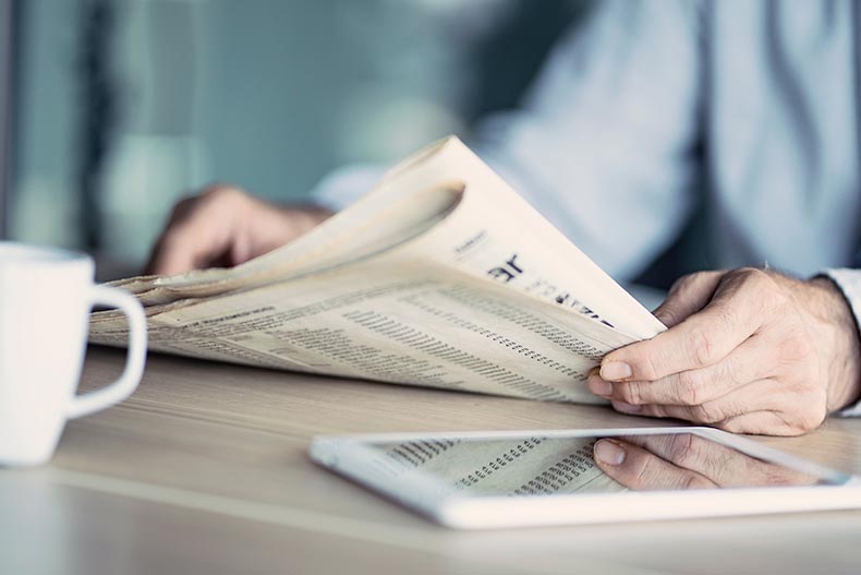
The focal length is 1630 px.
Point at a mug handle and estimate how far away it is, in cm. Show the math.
Location: (131, 356)
Edges: (102, 408), (131, 295)
Apparent span = √((131 - 102)² + (408 - 295)²) = 117 px
Actual span ≈ 5.1 cm
Depth = focal length · actual span / apparent span = 1630 · 5.1 / 117 = 71.1 cm
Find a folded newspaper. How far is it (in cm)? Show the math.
Location: (409, 295)
Edges: (95, 312), (649, 312)
Apparent span = 649 - 95 = 554 px
Actual span ≈ 27.6 cm
Depth = focal length · actual span / apparent span = 1630 · 27.6 / 554 = 81.2 cm
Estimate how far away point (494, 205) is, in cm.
75.0
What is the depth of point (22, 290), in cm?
67.1
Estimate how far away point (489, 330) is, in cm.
84.1
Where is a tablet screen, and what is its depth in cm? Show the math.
Location: (583, 466)
Edges: (367, 463), (845, 479)
Apparent span = √((845 - 367)² + (479 - 463)²) = 478 px
Actual span ≈ 21.5 cm
Depth = focal length · actual span / apparent span = 1630 · 21.5 / 478 = 73.3 cm
